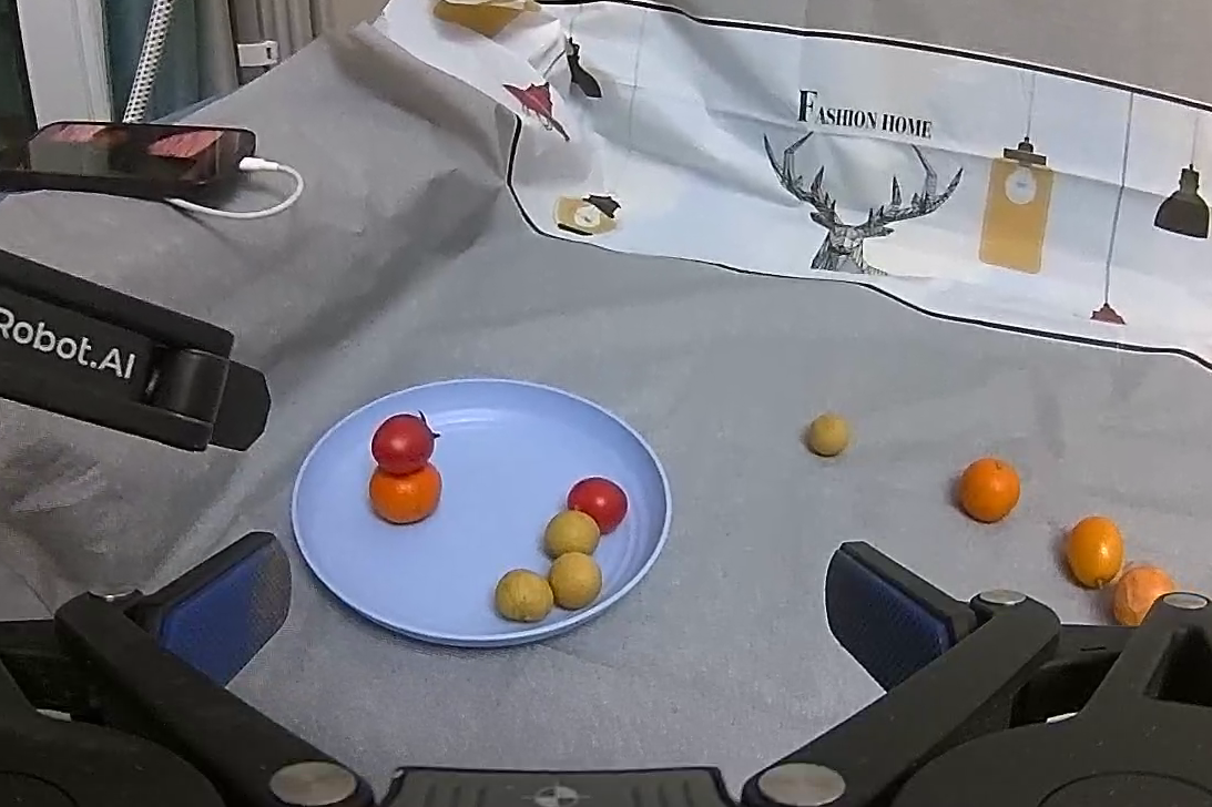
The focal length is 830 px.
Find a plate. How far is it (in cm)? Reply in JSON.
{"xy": [513, 443], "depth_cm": 48.3}
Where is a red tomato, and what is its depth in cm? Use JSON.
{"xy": [600, 498], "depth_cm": 42.1}
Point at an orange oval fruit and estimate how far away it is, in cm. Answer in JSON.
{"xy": [988, 488], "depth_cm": 43.1}
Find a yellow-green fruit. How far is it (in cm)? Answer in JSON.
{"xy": [576, 578], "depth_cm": 37.8}
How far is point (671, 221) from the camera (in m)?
0.750
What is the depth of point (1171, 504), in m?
0.430
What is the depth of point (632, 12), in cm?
73.5
